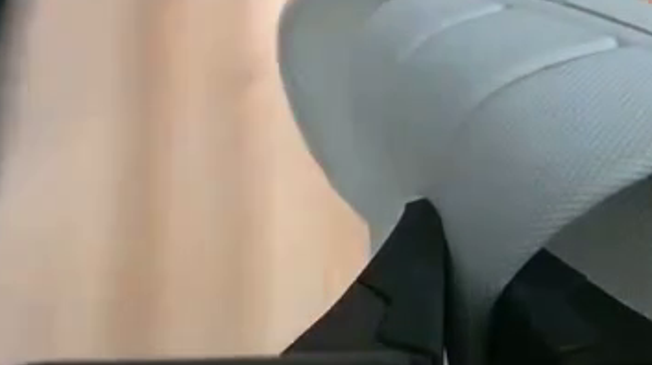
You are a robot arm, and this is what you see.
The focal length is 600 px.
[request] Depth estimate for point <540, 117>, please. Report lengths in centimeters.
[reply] 9.0
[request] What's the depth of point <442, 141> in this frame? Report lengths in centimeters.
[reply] 10.5
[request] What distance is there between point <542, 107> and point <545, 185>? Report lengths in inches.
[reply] 0.6
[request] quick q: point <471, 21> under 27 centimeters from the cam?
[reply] Yes.
